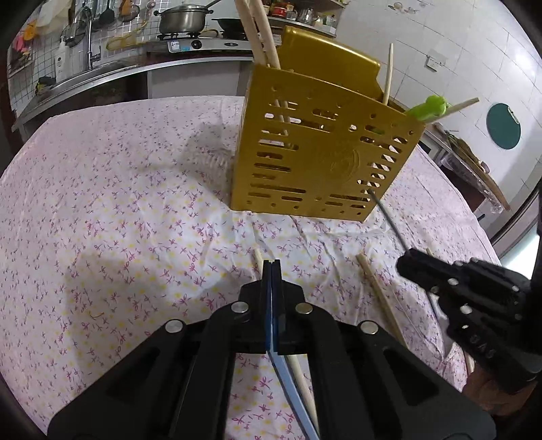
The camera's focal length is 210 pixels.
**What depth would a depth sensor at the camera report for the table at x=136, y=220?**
Roughly 15.5 centimetres from the viewpoint.

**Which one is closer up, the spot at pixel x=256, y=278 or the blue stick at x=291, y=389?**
The blue stick at x=291, y=389 is the nearer one.

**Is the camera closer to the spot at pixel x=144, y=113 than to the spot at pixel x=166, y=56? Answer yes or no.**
Yes

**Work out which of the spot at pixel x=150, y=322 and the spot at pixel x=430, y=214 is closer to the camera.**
I'd say the spot at pixel x=150, y=322.

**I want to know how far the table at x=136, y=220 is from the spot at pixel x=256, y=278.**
About 11.4 centimetres apart.

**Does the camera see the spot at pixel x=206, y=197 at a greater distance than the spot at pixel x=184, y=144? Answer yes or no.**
No

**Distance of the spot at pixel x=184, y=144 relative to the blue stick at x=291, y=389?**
About 27.3 centimetres.

